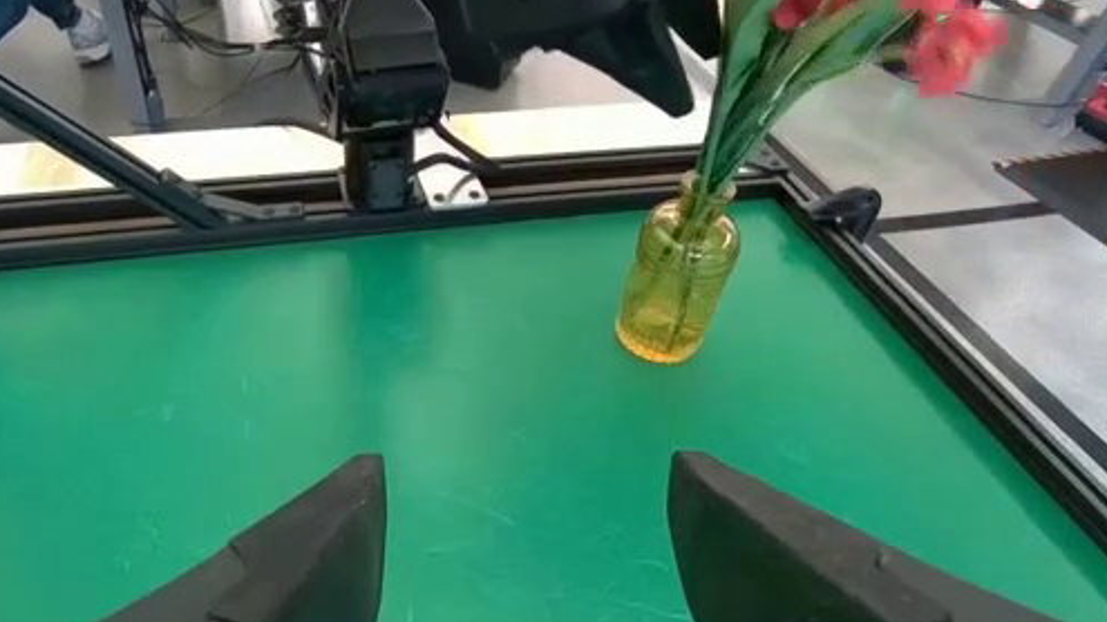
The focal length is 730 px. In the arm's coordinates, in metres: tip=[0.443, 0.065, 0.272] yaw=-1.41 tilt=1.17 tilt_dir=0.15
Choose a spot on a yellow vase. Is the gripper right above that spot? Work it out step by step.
Yellow vase: pixel (674, 287)
Going straight down, the gripper lands: below the picture
Gap right in the picture ≈ 0.142 m
Gap up in the picture ≈ 0.324 m
Picture right, in the arm's axes = (cos(yaw), sin(yaw)) = (cos(-1.41), sin(-1.41)) = (0.160, -0.987)
Picture up, in the arm's axes = (-sin(yaw), cos(yaw)) = (0.987, 0.160)
Move = gap right × picture right + gap up × picture up = 0.142 × (0.160, -0.987) + 0.324 × (0.987, 0.160) = (0.343, -0.088) m
Goal = tip + move = (0.443, 0.065) + (0.343, -0.088) = (0.786, -0.023) m
Distance to move = √(0.343² + (-0.088)²) = 0.354 m
Lined up (within 0.02 m)? 0.354 ≥ 0.02, so no
